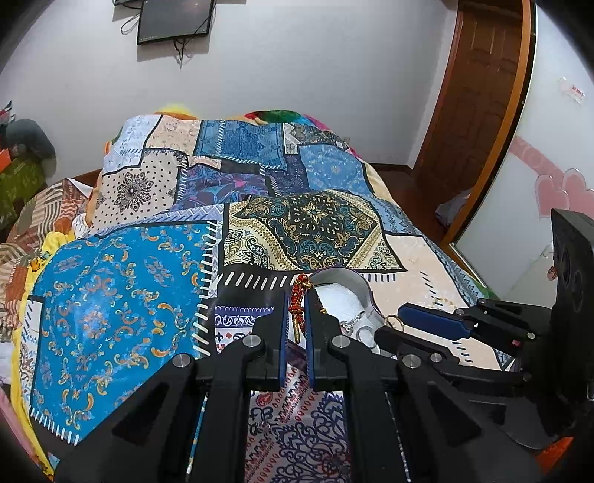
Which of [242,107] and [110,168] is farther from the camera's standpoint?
[242,107]

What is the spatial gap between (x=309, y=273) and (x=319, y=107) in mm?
1476

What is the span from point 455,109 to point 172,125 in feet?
6.70

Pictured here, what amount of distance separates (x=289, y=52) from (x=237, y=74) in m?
0.34

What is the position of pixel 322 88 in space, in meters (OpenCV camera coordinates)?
(0.167, -1.006, 1.275)

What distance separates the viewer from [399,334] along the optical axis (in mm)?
124

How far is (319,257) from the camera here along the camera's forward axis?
26.8cm

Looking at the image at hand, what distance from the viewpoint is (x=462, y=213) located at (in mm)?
1023

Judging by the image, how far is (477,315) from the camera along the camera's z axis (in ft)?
0.39

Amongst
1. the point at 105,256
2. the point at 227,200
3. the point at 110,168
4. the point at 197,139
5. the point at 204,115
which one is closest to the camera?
the point at 105,256

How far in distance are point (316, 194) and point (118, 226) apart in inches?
11.38

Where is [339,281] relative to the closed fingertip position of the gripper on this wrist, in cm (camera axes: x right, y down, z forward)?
(4.1, 0.5, 8.4)

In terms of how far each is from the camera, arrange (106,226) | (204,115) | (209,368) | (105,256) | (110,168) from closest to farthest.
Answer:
1. (209,368)
2. (105,256)
3. (106,226)
4. (110,168)
5. (204,115)

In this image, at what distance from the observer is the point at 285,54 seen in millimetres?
1029

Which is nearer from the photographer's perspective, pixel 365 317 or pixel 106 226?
pixel 365 317

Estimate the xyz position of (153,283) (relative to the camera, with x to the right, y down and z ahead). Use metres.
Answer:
(-0.143, 0.044, 0.192)

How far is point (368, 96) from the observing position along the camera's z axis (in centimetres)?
141.1

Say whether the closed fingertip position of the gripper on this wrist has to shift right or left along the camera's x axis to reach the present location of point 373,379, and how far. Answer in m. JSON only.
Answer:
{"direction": "right", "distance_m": 0.024}

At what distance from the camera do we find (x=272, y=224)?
25.0 cm

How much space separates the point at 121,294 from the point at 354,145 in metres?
1.86

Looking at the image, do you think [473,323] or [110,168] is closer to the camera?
[473,323]

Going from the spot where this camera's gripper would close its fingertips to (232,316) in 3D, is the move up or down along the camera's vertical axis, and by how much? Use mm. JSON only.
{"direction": "down", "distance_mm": 31}

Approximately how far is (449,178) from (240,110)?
5.678ft

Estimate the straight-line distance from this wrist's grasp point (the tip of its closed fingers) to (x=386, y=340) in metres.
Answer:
0.07

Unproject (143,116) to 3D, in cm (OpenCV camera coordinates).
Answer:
(-46.0, -36.7, 49.3)

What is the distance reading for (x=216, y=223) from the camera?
0.840 feet

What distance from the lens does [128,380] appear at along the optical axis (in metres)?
0.11
